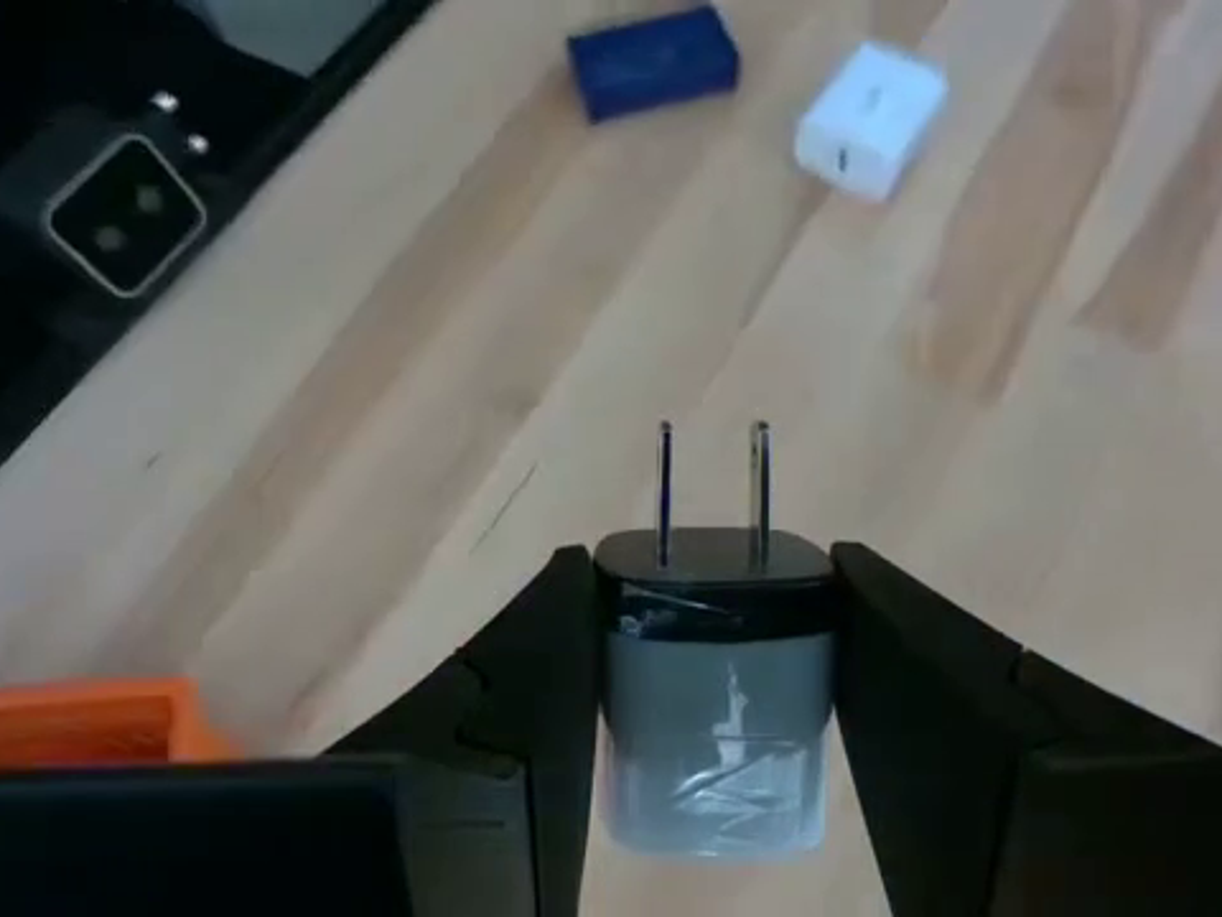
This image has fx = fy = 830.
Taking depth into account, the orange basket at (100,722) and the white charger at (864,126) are 29.1 centimetres apart.
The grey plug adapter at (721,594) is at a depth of 9.6 centimetres.
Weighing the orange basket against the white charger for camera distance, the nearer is the orange basket.
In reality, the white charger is 4.0 centimetres wide.
